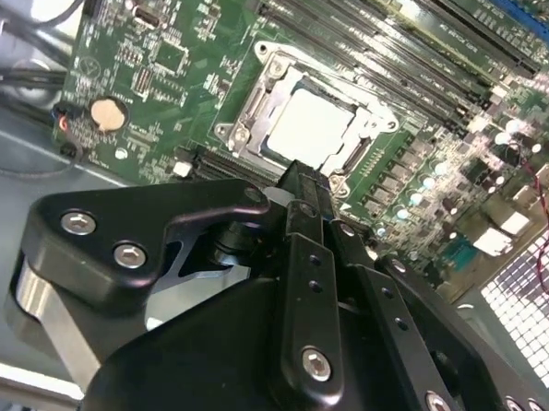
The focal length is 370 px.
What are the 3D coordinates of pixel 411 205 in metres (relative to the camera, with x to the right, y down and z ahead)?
(0.102, 0.000, 0.269)

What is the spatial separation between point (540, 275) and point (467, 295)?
0.073m

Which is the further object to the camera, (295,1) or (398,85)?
(398,85)

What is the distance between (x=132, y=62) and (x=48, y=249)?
18.2 centimetres

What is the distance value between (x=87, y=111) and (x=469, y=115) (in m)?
0.239

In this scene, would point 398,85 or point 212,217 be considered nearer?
point 212,217

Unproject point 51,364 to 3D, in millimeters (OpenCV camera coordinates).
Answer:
(-81, 58, 132)

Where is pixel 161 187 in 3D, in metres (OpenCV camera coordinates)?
(-0.030, -0.005, 0.096)

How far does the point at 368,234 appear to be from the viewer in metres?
0.271

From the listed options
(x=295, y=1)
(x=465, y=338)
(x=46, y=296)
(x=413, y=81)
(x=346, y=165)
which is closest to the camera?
(x=46, y=296)

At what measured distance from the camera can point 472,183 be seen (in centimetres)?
26.0

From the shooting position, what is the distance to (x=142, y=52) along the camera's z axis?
0.705 feet

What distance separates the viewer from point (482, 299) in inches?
10.17

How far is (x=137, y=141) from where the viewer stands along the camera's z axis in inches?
9.57

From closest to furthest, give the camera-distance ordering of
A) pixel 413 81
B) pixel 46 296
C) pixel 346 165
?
pixel 46 296 → pixel 413 81 → pixel 346 165

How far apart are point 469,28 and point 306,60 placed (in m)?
0.095

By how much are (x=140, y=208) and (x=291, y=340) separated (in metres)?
0.046

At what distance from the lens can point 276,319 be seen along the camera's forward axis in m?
0.075

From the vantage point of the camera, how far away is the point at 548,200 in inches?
9.51

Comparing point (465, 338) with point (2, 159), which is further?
point (2, 159)

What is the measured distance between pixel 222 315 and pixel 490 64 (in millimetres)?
228

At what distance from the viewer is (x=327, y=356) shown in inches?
2.65

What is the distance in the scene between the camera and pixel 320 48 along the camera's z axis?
0.695 feet
